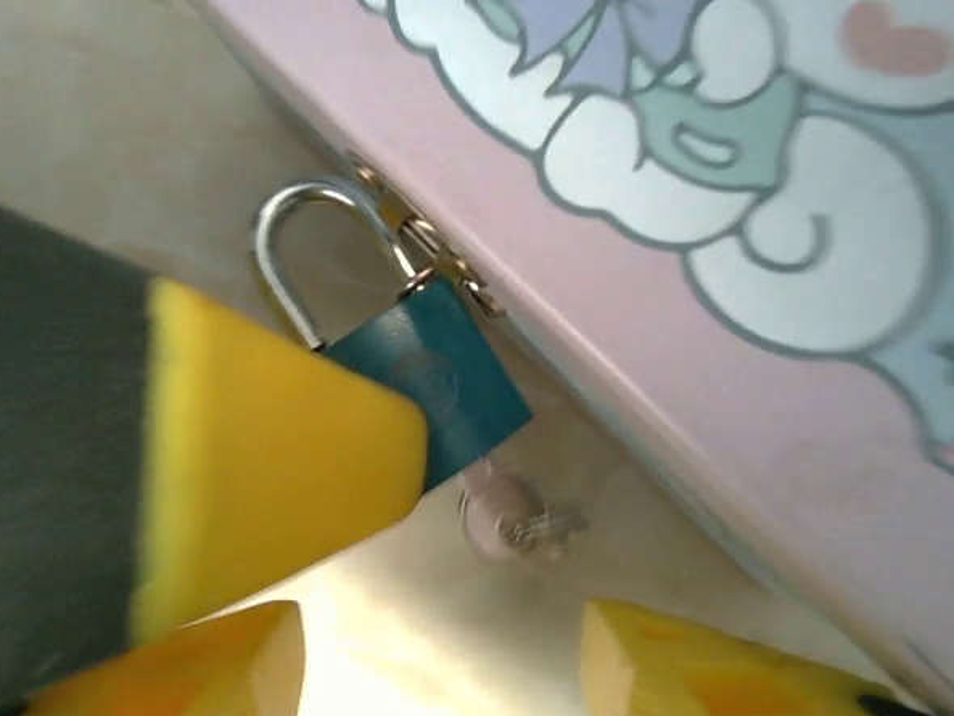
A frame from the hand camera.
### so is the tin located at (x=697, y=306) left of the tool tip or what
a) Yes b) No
b

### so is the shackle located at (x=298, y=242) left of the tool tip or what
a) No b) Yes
b

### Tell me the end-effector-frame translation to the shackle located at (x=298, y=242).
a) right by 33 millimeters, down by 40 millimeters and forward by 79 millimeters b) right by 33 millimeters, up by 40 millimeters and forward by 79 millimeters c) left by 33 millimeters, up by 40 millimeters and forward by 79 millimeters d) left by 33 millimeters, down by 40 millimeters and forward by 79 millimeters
c

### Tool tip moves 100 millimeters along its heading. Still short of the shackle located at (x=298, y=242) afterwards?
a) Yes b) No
b

